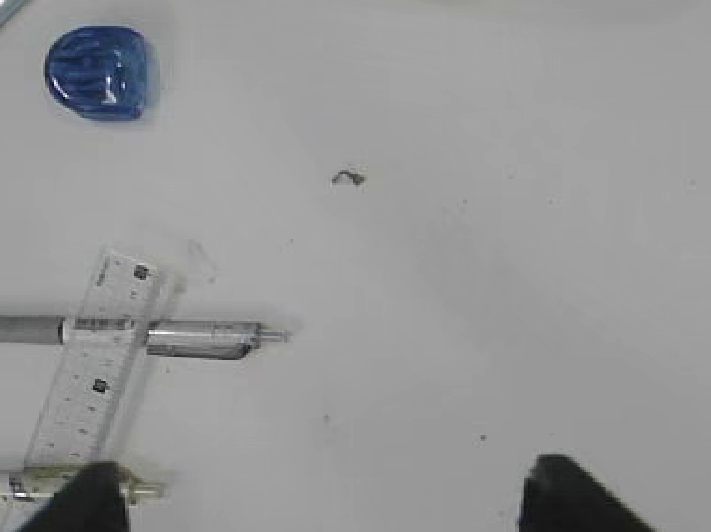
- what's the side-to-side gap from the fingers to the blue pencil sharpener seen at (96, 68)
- Left by 3.4 inches.
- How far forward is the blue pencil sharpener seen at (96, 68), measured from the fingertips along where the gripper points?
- 11.3 inches.
